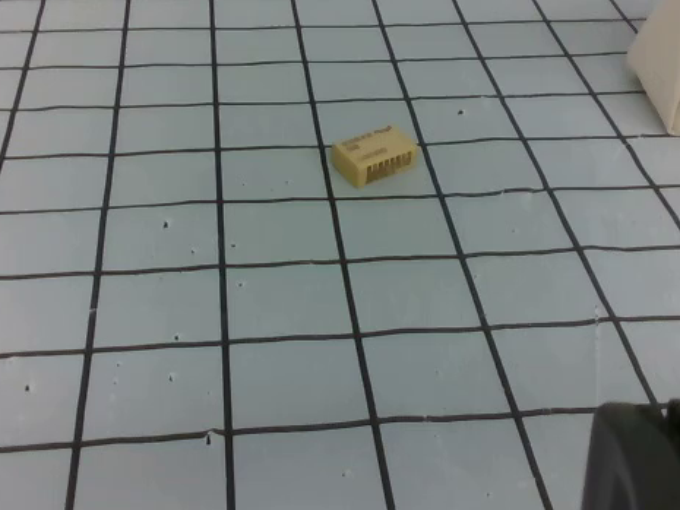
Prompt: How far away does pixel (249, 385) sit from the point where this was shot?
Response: 12.5 in

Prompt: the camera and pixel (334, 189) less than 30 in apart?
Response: yes

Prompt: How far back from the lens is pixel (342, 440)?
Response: 11.9 in

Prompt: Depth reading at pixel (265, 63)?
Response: 19.5 in

